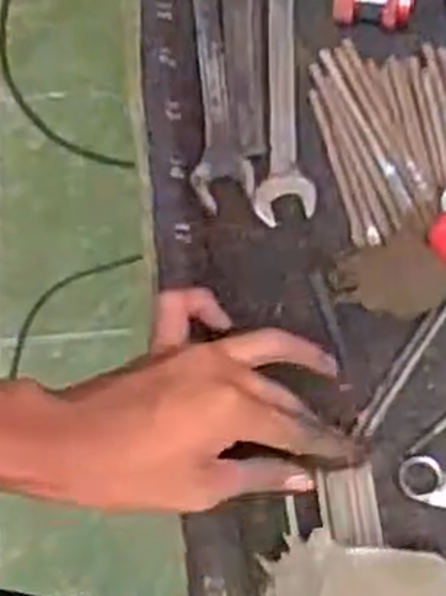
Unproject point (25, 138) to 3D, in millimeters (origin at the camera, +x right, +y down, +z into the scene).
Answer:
(-271, -215, 1516)

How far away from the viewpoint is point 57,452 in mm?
457

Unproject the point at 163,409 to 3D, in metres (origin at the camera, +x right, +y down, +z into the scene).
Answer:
(-0.027, 0.050, 0.463)

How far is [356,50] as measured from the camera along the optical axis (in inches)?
25.64

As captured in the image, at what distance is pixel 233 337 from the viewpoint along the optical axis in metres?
0.503

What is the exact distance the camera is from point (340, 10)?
0.659m

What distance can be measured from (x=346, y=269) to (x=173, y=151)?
0.128 meters

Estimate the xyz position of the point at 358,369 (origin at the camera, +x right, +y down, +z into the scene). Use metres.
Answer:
(0.076, 0.040, 0.568)

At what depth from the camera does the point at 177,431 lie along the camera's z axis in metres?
0.463

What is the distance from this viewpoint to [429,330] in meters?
0.572

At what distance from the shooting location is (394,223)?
1.939 ft

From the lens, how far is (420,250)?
0.573 metres

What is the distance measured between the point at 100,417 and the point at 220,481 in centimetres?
6.5

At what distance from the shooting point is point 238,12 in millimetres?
674

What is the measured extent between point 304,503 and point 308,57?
0.276 meters
